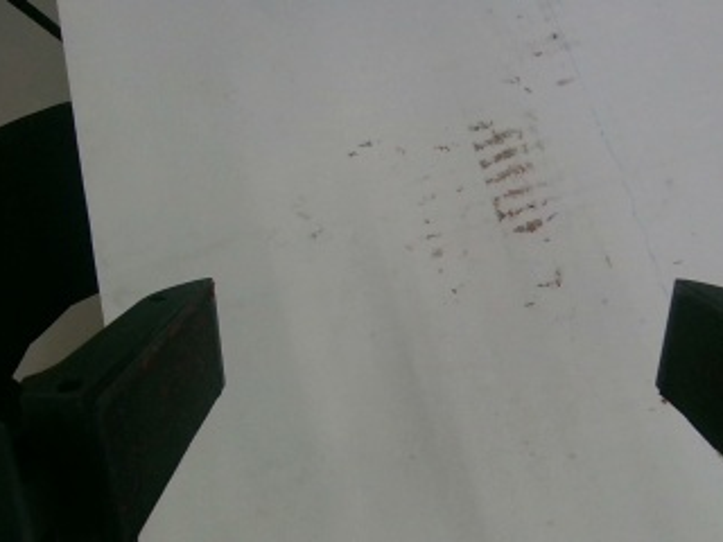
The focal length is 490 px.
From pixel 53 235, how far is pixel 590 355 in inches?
14.45

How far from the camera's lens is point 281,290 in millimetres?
272

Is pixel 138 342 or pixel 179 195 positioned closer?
pixel 138 342

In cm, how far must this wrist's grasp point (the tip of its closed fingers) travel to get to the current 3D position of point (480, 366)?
16.0

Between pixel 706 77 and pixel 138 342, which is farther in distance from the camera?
pixel 706 77

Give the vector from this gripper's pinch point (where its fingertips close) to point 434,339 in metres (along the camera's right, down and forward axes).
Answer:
(0.024, 0.031, 0.151)

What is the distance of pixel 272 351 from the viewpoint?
0.265m

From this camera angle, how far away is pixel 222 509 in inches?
9.86

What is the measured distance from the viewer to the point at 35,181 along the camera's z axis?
358 millimetres

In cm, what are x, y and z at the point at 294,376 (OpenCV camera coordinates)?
(-3.5, 5.5, 26.2)

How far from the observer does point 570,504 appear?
0.242 metres

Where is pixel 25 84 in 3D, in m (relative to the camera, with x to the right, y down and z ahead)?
(-0.744, -0.415, 1.133)

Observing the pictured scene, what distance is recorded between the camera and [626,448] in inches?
9.67

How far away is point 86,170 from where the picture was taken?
0.291 meters

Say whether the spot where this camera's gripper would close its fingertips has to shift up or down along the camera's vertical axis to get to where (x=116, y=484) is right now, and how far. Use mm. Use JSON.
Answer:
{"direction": "down", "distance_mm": 21}

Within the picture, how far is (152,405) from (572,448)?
0.235 m

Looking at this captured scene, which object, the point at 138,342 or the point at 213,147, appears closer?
the point at 138,342

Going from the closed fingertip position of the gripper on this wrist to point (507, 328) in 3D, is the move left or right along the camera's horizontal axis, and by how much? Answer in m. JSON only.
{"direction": "right", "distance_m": 0.063}

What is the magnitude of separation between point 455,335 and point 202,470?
148mm

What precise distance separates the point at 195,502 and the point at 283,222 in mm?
152

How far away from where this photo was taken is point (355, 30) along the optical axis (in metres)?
0.303

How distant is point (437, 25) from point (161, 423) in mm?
295

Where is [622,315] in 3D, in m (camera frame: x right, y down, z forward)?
(0.143, 0.024, 0.260)

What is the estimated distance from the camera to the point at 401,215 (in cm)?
27.7

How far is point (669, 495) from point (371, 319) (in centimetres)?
17.8
